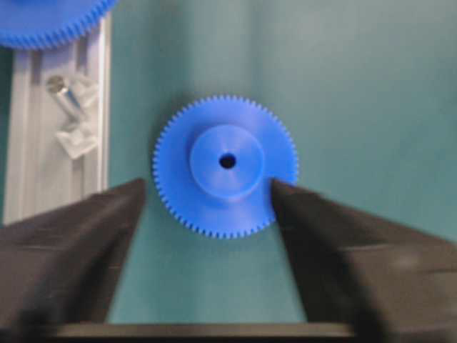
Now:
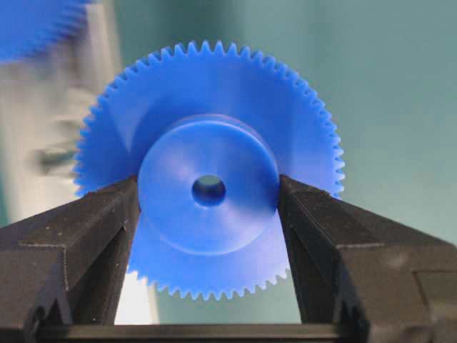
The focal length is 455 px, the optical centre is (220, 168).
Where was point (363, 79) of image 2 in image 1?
[289, 100]
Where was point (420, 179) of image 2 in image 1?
[332, 170]
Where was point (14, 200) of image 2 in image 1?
[16, 161]
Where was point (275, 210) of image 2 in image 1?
moved
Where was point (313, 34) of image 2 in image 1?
[255, 69]
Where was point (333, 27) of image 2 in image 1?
[269, 66]
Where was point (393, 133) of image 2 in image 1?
[310, 137]
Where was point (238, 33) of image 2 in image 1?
[203, 65]
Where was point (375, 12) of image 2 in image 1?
[297, 59]
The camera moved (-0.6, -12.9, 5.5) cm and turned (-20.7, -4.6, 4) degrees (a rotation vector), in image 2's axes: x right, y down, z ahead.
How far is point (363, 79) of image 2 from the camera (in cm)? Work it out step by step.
In image 1: (289, 100)
Lens distortion: small
With the camera's turn undone = (289, 100) rotated by (20.7, 4.6, -4) degrees = (327, -96)
Shift in y = -96 - 79 = -175 px
Pixels from centre = -96 - 168 = -264 px
Depth = (focal length · move down - pixels from centre · move ahead) / shift = (455 · (-12.9) - (-264) · 5.5) / (-175) = (-5869.5 - (-1452)) / (-175) = -4417.5 / (-175) = 25.2 cm
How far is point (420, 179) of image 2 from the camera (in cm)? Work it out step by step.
In image 1: (332, 170)
Lens distortion: small
With the camera's turn undone = (332, 170) rotated by (20.7, 4.6, -4) degrees = (375, -14)
Shift in y = -14 - 179 = -193 px
Pixels from centre = -14 - 168 = -182 px
Depth = (focal length · move down - pixels from centre · move ahead) / shift = (455 · (-12.9) - (-182) · 5.5) / (-193) = (-5869.5 - (-1001)) / (-193) = -4868.5 / (-193) = 25.2 cm
